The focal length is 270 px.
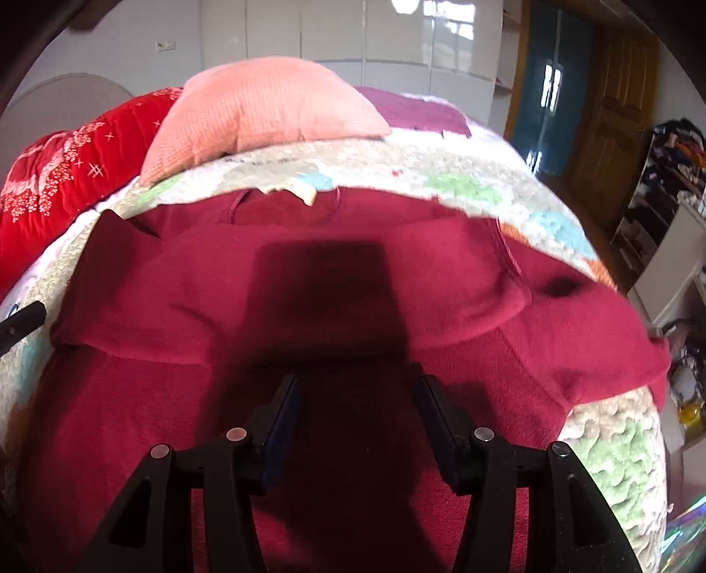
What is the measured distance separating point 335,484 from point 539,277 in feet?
0.61

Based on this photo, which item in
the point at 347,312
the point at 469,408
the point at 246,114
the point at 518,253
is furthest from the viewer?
the point at 246,114

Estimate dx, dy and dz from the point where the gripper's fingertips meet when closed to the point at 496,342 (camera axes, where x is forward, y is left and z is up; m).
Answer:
(0.002, -0.074, 0.021)

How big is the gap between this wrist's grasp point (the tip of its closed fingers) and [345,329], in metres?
0.03

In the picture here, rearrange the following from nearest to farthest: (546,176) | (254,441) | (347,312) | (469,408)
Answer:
(254,441) → (469,408) → (347,312) → (546,176)

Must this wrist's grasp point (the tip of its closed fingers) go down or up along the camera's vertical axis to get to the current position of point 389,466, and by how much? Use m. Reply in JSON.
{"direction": "down", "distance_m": 0.027}

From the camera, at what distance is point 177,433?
102 millimetres

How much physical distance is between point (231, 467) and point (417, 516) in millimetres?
74

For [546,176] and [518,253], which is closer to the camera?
[518,253]

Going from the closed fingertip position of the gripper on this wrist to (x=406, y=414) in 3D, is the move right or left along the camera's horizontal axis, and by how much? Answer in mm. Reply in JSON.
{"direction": "right", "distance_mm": 22}

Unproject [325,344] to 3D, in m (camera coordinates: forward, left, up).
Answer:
(0.130, 0.014, -0.015)

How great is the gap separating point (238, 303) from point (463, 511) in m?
0.16

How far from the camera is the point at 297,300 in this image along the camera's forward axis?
147mm

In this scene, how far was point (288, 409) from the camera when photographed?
95 mm

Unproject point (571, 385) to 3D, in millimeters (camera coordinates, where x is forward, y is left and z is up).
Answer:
(108, -116, -38)

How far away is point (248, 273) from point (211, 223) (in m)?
0.10

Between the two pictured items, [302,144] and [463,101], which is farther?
[463,101]

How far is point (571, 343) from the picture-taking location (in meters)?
0.12

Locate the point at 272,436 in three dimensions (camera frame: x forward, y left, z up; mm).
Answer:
(77, 26, -39)

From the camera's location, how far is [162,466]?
55mm

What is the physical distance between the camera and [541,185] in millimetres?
330

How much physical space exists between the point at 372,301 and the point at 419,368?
0.04 m

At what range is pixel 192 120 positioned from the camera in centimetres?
27.6

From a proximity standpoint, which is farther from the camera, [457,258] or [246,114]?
[246,114]

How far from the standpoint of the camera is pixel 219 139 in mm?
316

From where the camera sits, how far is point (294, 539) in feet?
0.26

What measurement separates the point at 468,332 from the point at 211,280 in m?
0.16
